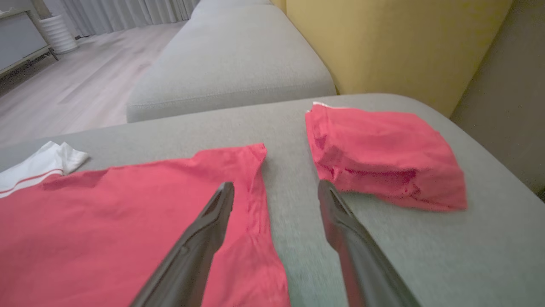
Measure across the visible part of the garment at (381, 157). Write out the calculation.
Physical size ≈ 13.6 cm
Edge pixels: (310, 149), (458, 166)
Size in the image = √((458 − 310)² + (166 − 149)²) = 149 px
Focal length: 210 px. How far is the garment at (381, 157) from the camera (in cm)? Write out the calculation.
Depth = focal length × physical size ÷ size in the image = 210 × 13.6 ÷ 149 = 19.2 cm
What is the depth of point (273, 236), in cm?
19.0
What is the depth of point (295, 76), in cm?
51.6
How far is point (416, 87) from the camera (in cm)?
48.6
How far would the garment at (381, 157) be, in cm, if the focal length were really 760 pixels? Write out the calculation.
Depth = focal length × physical size ÷ size in the image = 760 × 13.6 ÷ 149 = 69.4 cm
